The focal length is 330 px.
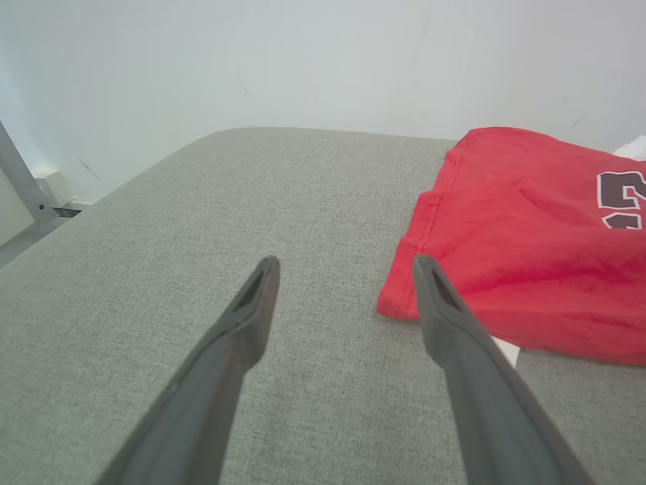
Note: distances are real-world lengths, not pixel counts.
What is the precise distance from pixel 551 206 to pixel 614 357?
4.99 inches

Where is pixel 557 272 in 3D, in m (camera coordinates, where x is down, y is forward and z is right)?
(0.019, 0.200, 0.151)

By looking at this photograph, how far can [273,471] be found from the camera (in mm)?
151

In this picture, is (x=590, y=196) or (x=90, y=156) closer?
(x=590, y=196)

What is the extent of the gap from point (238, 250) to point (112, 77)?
65.4 centimetres

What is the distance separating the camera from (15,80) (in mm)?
734

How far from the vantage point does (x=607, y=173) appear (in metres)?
0.271

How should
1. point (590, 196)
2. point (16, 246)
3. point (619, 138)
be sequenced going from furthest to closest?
1. point (16, 246)
2. point (619, 138)
3. point (590, 196)

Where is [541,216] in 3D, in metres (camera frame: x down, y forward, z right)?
(-0.020, 0.241, 0.168)

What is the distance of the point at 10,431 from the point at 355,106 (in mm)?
608

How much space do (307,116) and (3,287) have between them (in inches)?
20.57

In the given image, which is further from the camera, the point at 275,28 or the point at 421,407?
the point at 275,28

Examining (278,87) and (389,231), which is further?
(278,87)

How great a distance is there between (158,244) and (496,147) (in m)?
0.348

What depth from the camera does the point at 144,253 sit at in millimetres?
264

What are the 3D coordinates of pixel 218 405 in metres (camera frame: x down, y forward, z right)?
(0.034, 0.067, -0.022)

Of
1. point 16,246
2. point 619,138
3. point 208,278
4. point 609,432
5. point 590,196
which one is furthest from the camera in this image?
point 16,246

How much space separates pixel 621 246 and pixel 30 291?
41.9 cm

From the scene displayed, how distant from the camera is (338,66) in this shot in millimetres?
582

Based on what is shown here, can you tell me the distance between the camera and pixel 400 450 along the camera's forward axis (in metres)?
0.150

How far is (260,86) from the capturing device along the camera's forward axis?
0.633 meters

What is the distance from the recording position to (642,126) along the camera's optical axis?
1.649 ft

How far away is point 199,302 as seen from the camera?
22.1 centimetres
